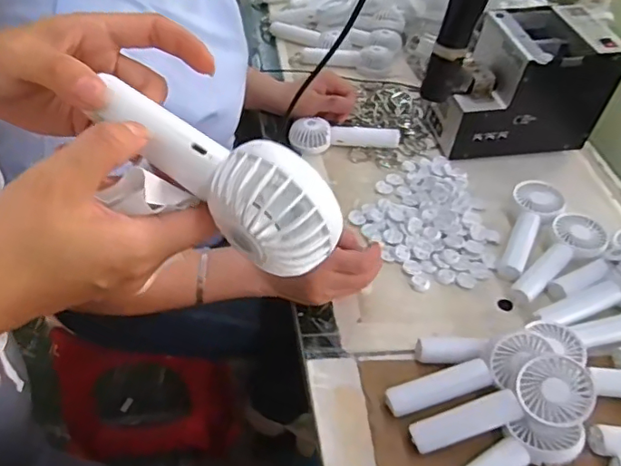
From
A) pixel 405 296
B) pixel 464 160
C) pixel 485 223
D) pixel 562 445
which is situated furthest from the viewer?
pixel 464 160

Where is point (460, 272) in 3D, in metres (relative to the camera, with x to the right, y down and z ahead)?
(0.159, 0.045, 0.614)

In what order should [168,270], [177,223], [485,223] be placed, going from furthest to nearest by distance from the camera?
[485,223], [168,270], [177,223]

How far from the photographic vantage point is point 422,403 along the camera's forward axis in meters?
0.480

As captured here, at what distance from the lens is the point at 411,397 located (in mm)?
484

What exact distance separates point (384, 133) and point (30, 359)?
3.384ft

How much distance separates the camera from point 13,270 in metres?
0.189

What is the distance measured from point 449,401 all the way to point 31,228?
394 mm

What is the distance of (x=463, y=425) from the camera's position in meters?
0.469

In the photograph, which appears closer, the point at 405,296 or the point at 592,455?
the point at 592,455

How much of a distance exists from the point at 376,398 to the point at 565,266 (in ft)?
0.861

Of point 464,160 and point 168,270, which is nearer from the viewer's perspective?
point 168,270

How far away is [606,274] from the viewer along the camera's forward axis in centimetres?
59.7

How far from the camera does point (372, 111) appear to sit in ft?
2.615

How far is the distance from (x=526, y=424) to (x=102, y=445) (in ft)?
2.704

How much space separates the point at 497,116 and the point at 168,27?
529mm

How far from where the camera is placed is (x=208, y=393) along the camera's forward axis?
1.026 m

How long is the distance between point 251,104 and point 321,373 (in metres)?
0.435

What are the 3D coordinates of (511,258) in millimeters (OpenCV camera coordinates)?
(212, 30, 619)

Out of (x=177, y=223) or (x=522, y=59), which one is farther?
(x=522, y=59)

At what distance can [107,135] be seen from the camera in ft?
0.679

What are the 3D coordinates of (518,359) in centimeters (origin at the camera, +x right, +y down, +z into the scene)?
(17.2, 10.9, 48.2)

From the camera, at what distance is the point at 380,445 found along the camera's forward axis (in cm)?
46.9
